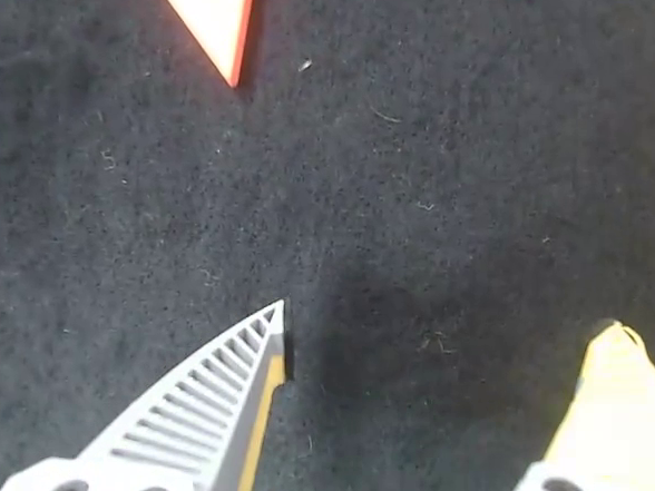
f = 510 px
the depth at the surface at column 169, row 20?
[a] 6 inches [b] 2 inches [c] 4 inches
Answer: a
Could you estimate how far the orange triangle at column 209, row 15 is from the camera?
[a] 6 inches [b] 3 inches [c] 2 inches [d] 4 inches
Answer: a
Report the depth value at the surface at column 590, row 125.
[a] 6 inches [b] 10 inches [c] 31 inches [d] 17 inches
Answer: a
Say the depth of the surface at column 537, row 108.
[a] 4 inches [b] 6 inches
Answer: b
